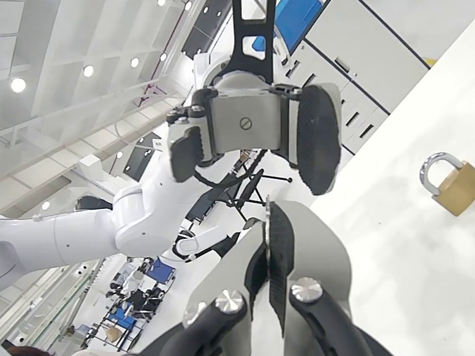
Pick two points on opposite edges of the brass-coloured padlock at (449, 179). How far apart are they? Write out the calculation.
Real size ≈ 4.3 cm
Opposite edges: (433, 199), (465, 161)
Size in the image = √((465 - 433)² + (199 - 161)²) = 50 px
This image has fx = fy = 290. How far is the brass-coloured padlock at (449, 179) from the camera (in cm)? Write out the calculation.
Distance = focal length × real size / size in the image = 290 × 4.3 / 50 = 24.9 cm
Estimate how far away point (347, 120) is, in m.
2.193
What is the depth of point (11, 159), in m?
4.141
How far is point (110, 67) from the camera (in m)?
4.988
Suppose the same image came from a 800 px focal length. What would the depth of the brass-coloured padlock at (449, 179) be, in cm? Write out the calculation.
Distance = focal length × real size / size in the image = 800 × 4.3 / 50 = 68.8 cm
